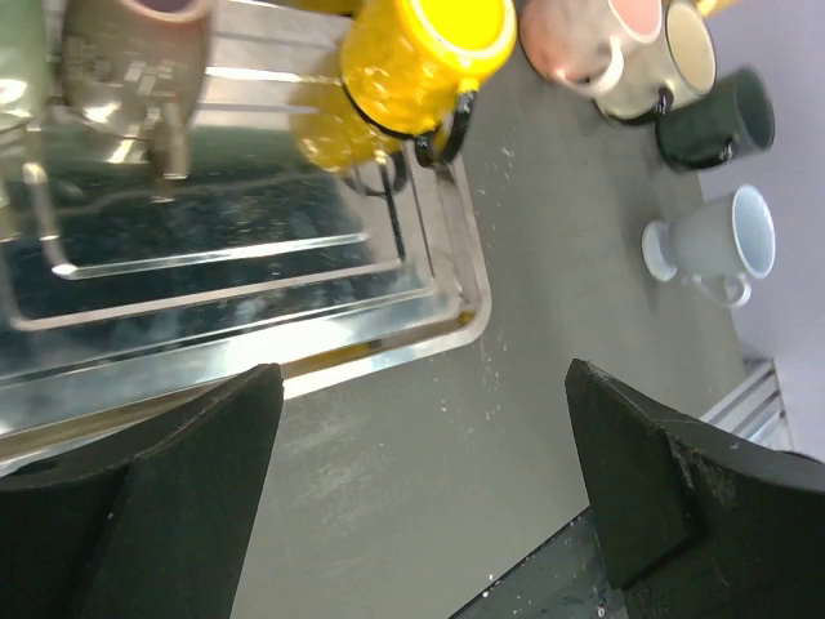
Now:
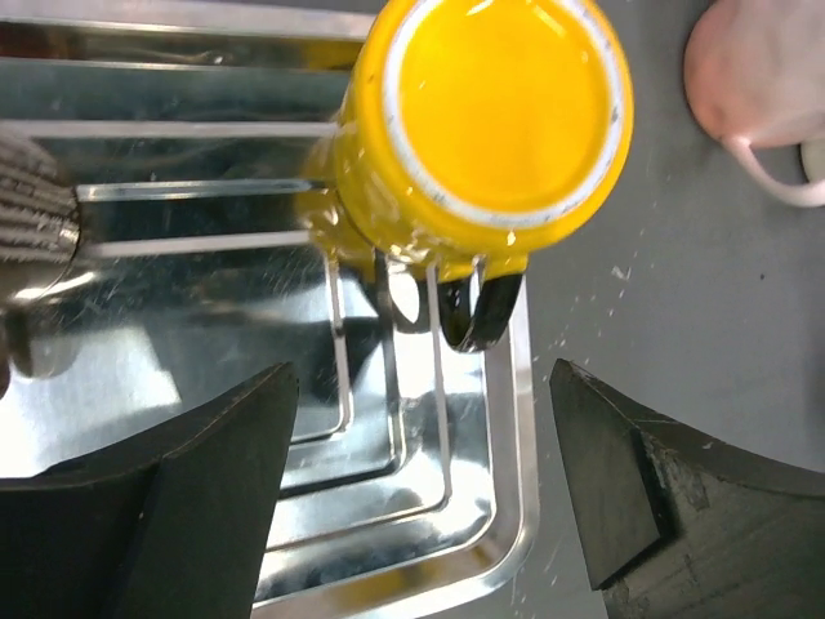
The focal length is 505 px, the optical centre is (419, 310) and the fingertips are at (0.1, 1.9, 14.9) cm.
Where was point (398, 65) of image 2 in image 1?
out of view
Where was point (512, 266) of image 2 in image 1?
[471, 87]
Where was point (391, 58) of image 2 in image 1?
out of view
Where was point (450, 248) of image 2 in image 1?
[440, 77]
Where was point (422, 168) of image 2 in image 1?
[428, 22]
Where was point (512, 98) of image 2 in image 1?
out of view
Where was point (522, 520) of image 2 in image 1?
[480, 296]
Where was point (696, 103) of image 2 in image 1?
[531, 55]
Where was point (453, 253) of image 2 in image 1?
[439, 85]
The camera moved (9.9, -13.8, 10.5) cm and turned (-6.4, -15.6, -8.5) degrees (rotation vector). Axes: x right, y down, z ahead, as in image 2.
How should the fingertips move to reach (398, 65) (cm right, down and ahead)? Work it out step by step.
In image 1: out of view, so can't triangulate
Estimated depth ≈ 13.0 cm
Right of the camera = (x - centre x) · depth / focal length = (398 - 419) · 13.0 / 505 = -0.5 cm
Down from the camera = (y - centre y) · depth / focal length = (65 - 310) · 13.0 / 505 = -6.3 cm
Offset = (right, down, depth) - fingertips = (-0.5, -6.3, 13.0) - (0.1, 1.9, 14.9) = (-0.6, -8.2, -1.9) cm
Between the fingers? no
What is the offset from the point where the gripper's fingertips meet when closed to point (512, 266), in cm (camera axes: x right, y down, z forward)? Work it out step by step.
In image 1: (471, 87)
Lens distortion: small
Corrected for the turn = (471, 87) rotated by (6.4, 15.6, 8.5) degrees = (668, 17)
Parallax in y = 17 - 266 = -249 px
Pixels from centre = 17 - 310 = -293 px
Depth = (focal length · move down - pixels from centre · move ahead) / parallax = (505 · (-13.8) - (-293) · 10.5) / (-249) = (-6969 - (-3076.5)) / (-249) = -3892.5 / (-249) = 15.6 cm
Right of the camera = (x - centre x) · depth / focal length = (512 - 419) · 15.6 / 505 = 2.9 cm
Down from the camera = (y - centre y) · depth / focal length = (266 - 310) · 15.6 / 505 = -1.4 cm
Offset = (right, down, depth) - fingertips = (2.9, -1.4, 15.6) - (0.1, 1.9, 14.9) = (2.8, -3.3, 0.7) cm
Between the fingers? no
